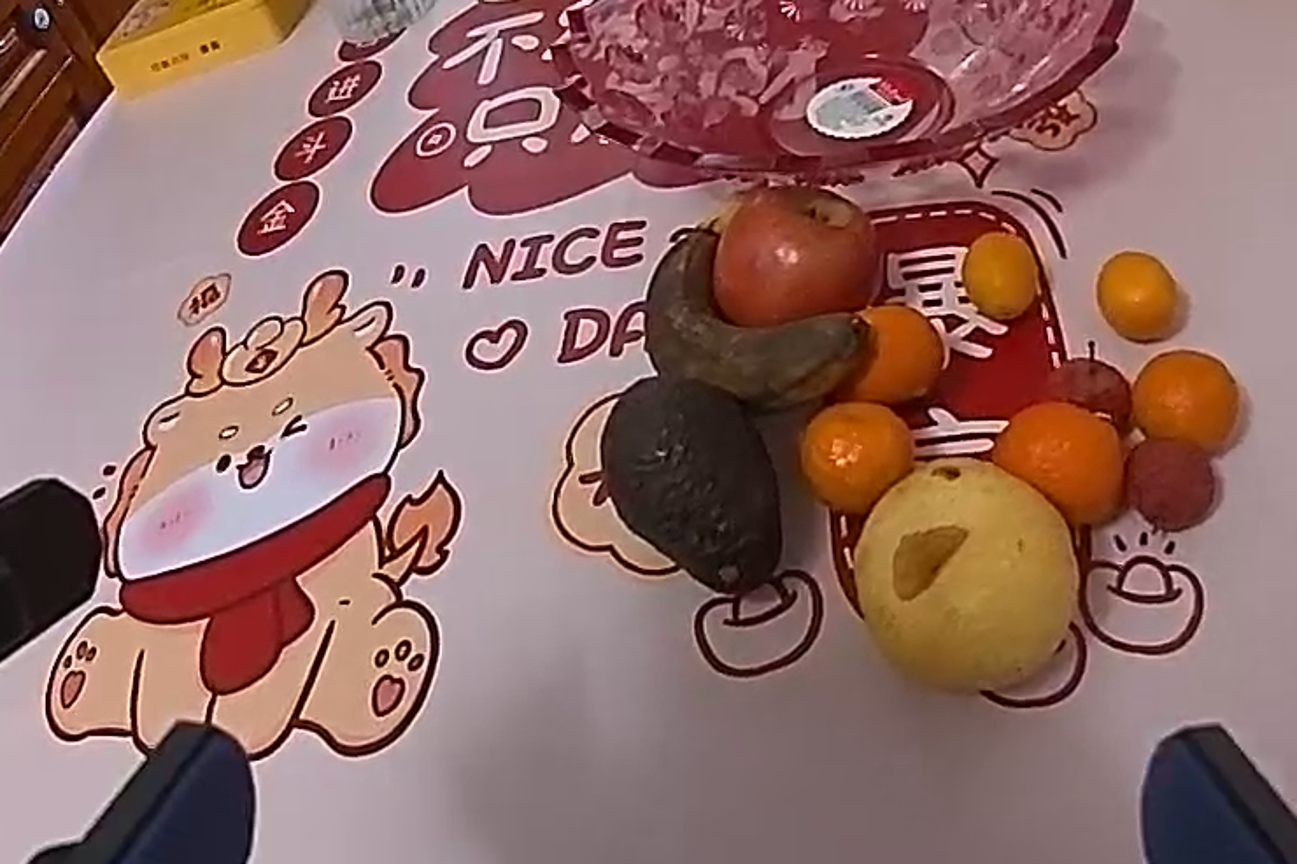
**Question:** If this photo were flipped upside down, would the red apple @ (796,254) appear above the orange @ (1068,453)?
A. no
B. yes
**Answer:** A. no

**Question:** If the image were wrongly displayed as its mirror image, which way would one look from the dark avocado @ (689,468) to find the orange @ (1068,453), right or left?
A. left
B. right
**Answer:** A. left

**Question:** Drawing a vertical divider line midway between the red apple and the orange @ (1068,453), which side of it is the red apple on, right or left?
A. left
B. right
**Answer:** A. left

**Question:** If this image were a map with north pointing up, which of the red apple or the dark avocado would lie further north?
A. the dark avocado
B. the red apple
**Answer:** B. the red apple

